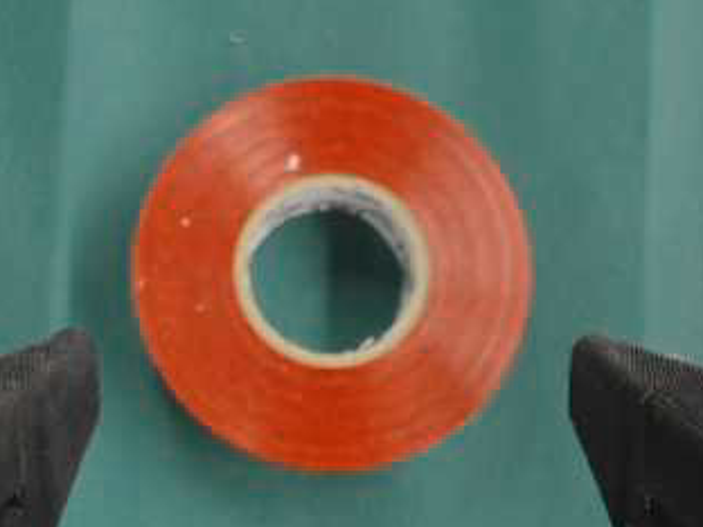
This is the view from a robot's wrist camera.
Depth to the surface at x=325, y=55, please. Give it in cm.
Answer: About 29.4 cm
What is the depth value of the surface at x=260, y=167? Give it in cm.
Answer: About 27.0 cm
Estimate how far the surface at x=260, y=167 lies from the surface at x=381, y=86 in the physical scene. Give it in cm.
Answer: About 2.8 cm
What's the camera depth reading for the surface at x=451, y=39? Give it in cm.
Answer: About 29.8 cm
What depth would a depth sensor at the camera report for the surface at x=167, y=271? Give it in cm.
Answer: About 26.4 cm
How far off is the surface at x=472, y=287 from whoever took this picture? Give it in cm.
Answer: About 27.0 cm
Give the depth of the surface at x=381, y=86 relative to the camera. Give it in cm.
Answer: About 27.5 cm
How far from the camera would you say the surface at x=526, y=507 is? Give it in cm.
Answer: About 28.0 cm
